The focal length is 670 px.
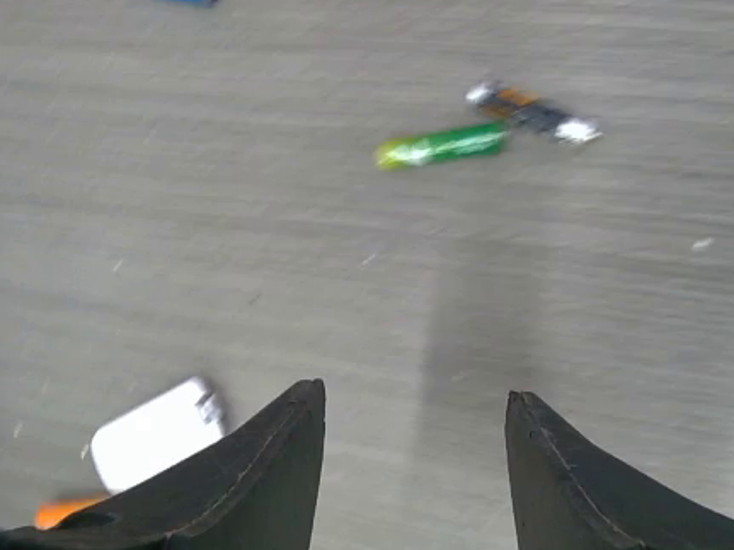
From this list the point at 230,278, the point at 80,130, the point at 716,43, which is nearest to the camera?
the point at 716,43

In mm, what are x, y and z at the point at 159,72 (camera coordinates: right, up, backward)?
(-81, 79, -276)

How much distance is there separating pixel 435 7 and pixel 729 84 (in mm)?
102

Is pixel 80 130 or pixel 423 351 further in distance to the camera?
pixel 80 130

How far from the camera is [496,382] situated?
0.738 feet

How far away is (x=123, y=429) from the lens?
0.888 ft

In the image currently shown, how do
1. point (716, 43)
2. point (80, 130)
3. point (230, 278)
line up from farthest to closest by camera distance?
point (80, 130)
point (230, 278)
point (716, 43)

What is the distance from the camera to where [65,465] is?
0.281 meters

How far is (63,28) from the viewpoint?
29.1 cm

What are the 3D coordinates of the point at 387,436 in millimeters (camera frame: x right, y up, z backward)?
(8, -58, -236)

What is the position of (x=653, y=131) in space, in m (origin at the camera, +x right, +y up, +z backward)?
(0.093, 0.047, -0.213)

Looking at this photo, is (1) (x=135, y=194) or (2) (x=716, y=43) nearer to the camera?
(2) (x=716, y=43)

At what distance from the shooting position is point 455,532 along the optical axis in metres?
0.226

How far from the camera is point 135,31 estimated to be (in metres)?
0.280

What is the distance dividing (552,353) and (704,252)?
2.29 inches

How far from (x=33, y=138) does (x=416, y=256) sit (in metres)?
0.174

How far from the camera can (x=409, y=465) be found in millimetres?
233

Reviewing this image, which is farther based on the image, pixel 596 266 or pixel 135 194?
pixel 135 194

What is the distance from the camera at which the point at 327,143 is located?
0.821ft

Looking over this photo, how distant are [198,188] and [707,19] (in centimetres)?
19.0

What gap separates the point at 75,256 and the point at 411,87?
0.153m

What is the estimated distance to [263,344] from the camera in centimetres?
25.4

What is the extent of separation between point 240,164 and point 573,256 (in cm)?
12.9
